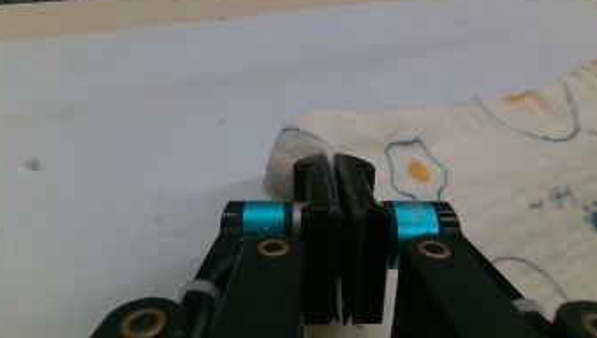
Please tell me whether the cloth at pixel column 536, row 152 or point column 43, row 289 is farther from the camera. Answer: The cloth at pixel column 536, row 152.
Guess how far point column 493, row 136 is from the lens. Answer: Approximately 21.5 centimetres.
At what distance from the camera does point column 309, row 242 appear? Answer: Approximately 8.0 centimetres.
Can you tell me whether point column 428, row 9 or point column 326, row 220 is closer to the camera? Answer: Point column 326, row 220.
